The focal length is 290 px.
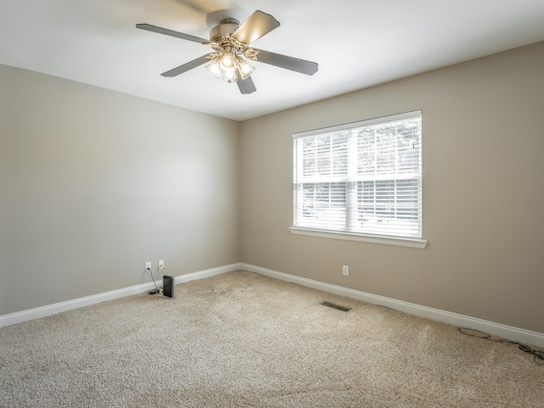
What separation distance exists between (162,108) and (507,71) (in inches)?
147

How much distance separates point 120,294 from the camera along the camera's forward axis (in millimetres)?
3510

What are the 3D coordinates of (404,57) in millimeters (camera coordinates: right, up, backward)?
(1196, 1321, -2698)

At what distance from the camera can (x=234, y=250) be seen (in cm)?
487

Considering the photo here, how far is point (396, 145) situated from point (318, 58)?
1271 mm

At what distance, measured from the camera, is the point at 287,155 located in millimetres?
4247

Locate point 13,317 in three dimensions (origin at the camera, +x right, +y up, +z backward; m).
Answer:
(-2.48, -1.09, -2.75)

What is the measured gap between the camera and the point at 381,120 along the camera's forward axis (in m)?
3.31

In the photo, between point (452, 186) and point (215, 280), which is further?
point (215, 280)

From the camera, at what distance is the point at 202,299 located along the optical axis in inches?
137

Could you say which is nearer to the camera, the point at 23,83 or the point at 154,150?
the point at 23,83

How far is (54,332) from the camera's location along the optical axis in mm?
2593

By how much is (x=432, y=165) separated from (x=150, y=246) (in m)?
3.42

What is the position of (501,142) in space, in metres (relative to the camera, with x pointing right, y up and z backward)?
(1.99, 0.53, -2.62)

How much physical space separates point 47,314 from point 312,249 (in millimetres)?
3062

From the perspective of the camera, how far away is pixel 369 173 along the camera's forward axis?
3426 mm

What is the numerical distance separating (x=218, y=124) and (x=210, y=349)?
10.9 ft

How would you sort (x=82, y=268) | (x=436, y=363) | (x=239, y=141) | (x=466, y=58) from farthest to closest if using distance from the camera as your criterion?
(x=239, y=141), (x=82, y=268), (x=466, y=58), (x=436, y=363)

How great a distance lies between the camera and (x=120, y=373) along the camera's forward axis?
2016 millimetres

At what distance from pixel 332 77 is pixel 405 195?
57.8 inches

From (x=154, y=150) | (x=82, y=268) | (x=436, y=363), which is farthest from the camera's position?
(x=154, y=150)

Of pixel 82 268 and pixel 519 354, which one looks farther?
pixel 82 268

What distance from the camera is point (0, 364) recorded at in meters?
2.08
